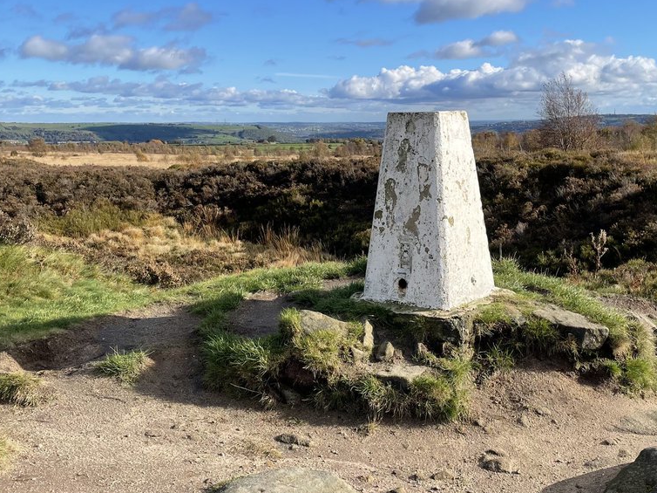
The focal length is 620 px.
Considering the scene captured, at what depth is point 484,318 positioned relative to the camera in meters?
6.46

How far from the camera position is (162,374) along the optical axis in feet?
22.6

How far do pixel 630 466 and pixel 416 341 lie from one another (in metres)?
2.42

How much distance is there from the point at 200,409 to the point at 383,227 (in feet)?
8.54

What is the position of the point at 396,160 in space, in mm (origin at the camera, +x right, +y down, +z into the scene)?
(735, -931, 6592)

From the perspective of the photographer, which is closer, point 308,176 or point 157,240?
point 157,240

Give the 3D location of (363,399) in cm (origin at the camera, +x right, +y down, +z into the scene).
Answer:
(34, 142, 580)

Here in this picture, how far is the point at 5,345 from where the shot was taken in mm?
7870

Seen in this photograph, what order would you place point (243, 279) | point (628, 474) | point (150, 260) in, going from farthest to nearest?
point (150, 260), point (243, 279), point (628, 474)

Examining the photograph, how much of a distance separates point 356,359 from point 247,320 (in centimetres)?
239

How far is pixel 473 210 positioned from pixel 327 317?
198 cm

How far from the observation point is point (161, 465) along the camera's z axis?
16.2 ft

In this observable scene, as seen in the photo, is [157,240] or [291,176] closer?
[157,240]

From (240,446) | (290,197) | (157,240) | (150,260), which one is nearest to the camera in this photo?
(240,446)

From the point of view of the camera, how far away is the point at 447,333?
6347 mm

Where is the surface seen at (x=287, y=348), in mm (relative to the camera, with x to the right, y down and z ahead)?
(-390, 1014, 6273)

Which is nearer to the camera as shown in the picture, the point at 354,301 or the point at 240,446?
the point at 240,446

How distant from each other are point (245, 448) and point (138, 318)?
4343 millimetres

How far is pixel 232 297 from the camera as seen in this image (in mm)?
9229

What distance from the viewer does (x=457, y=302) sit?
664 cm

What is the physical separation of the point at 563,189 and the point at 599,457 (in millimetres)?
15303

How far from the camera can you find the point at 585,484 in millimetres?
4712

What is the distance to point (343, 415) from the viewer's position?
5.85 m
